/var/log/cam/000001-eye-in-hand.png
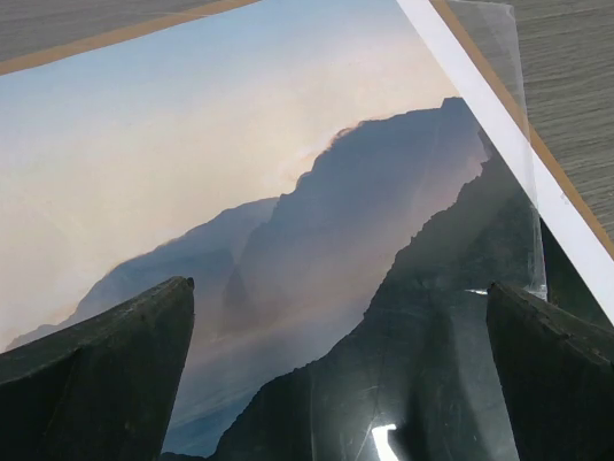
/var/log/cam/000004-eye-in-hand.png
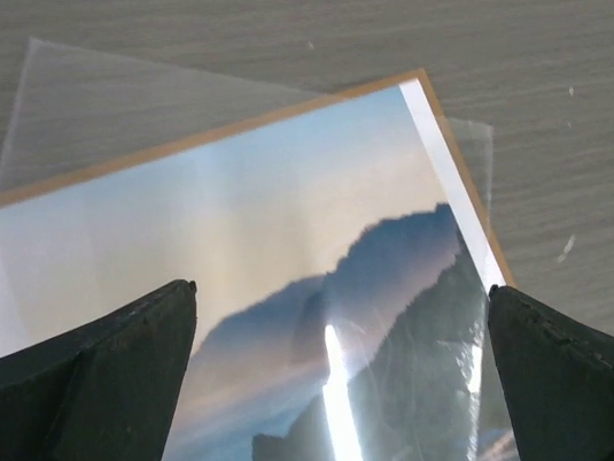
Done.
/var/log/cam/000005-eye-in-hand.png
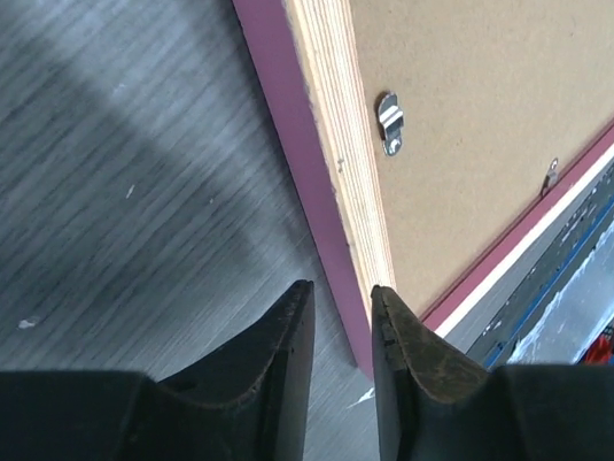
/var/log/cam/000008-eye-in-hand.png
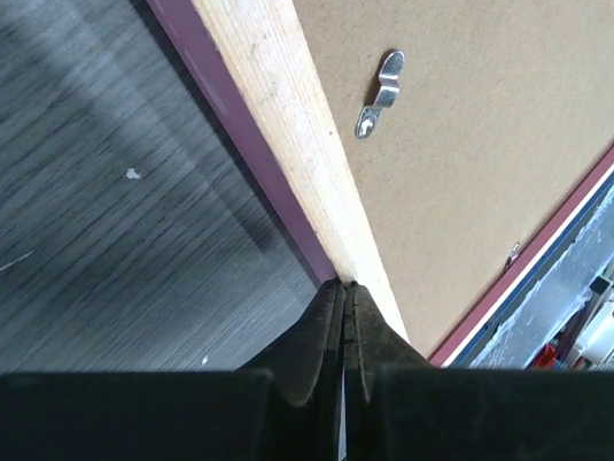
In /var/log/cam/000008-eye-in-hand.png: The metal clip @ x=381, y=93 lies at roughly 12.8 cm from the camera.
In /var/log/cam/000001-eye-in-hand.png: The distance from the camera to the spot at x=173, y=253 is 20.1 cm.
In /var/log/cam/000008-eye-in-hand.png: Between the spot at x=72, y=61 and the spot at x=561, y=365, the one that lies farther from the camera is the spot at x=561, y=365.
